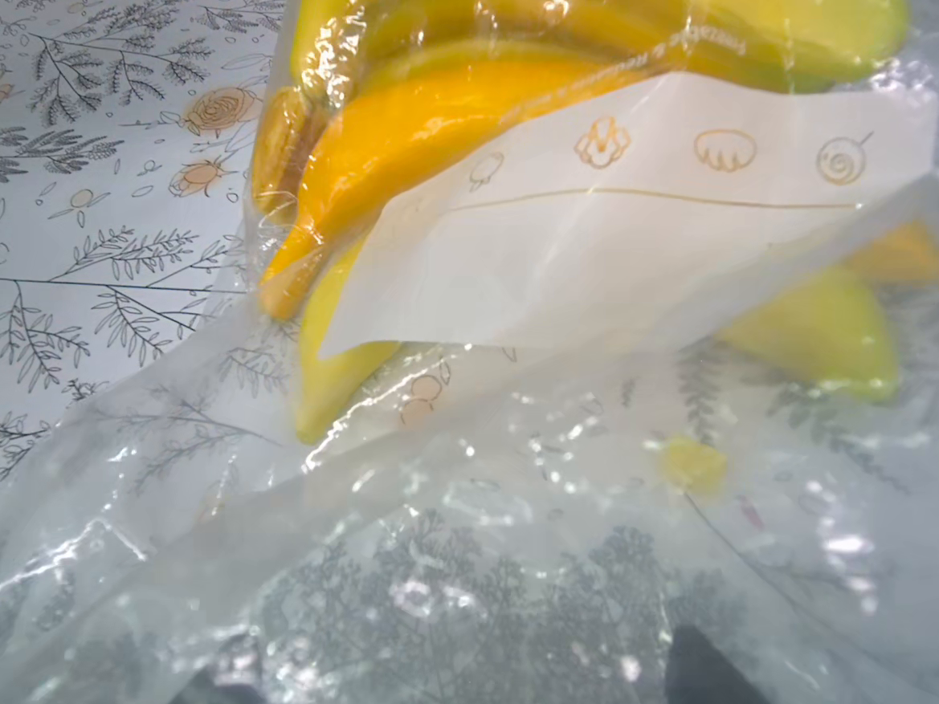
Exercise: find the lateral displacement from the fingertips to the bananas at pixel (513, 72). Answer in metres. Centering the tool tip on the bananas at pixel (513, 72) calls for a sideways translation of 0.015m right.
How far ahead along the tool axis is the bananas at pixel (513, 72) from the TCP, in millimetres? Counting only the direction the gripper points, the bananas at pixel (513, 72) is ahead of the jaw tips by 112mm.
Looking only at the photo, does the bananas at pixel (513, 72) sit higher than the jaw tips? Yes.
